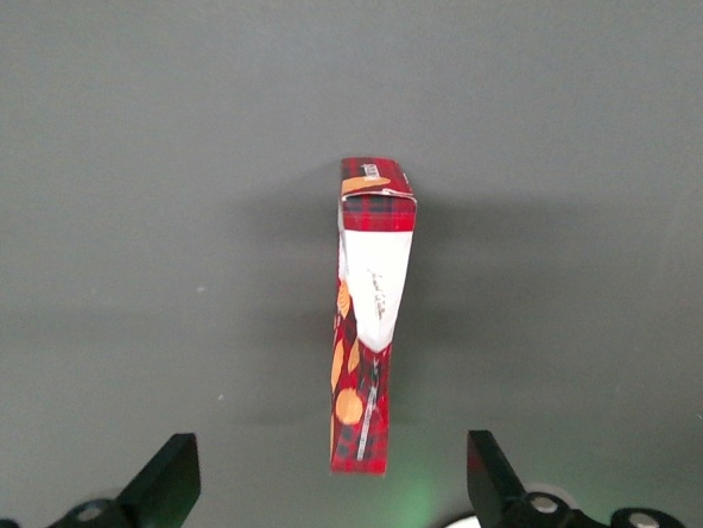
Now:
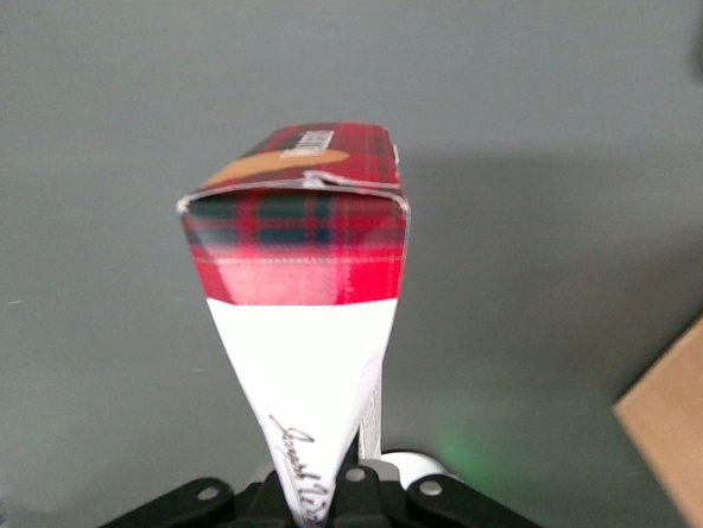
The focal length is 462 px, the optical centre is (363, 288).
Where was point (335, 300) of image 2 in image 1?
moved
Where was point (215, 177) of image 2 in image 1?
moved
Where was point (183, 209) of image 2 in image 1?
moved
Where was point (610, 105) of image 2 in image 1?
out of view
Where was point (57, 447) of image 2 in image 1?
[4, 510]
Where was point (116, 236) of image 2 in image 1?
[115, 186]
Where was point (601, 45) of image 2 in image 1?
out of view
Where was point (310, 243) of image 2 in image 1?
moved
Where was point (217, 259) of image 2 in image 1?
moved
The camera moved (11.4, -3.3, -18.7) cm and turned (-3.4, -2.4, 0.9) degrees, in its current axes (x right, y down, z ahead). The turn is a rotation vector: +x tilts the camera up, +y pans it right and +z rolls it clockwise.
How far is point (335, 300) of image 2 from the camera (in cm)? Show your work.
Same point in image 1: it moved, so can't triangulate
Estimated depth ≈ 8.7 cm
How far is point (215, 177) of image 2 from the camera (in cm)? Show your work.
Same point in image 1: it moved, so can't triangulate
Estimated depth ≈ 8.9 cm
